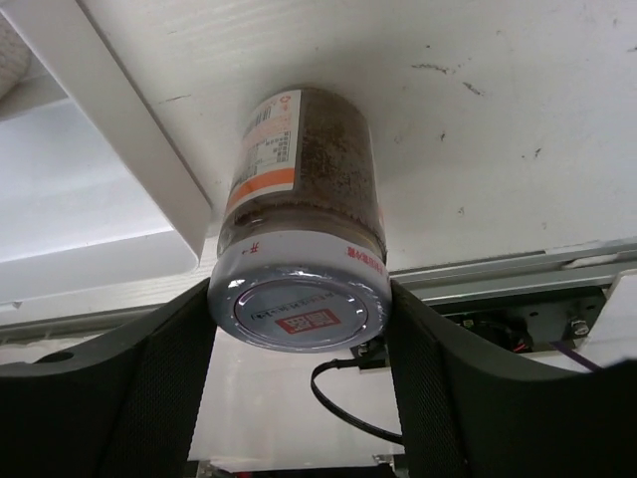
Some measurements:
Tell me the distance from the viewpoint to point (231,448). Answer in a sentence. The camera is separated from point (231,448) by 0.666 meters.
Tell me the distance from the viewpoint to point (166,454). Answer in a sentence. The camera is separated from point (166,454) by 0.098 meters.
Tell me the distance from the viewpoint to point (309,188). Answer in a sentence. The camera is separated from point (309,188) by 0.125 meters.
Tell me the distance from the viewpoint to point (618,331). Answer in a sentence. The camera is separated from point (618,331) by 0.331 meters.
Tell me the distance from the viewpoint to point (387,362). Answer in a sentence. The camera is separated from point (387,362) by 0.390 meters.
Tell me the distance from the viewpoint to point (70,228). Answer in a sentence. The camera is separated from point (70,228) by 0.237 meters.
